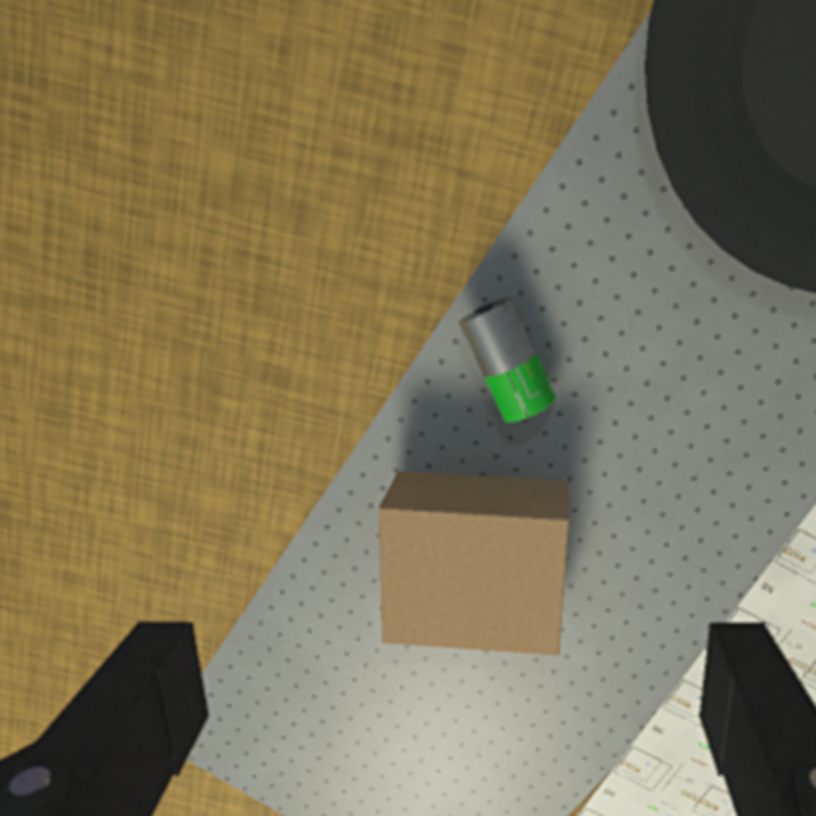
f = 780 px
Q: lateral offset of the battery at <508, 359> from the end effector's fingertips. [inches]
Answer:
0.4in to the right
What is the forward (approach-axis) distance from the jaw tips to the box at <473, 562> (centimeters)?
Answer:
18.7cm
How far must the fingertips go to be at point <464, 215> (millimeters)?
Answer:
244mm
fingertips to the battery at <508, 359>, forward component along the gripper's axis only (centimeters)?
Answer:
20.7cm
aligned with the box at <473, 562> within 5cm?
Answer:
no
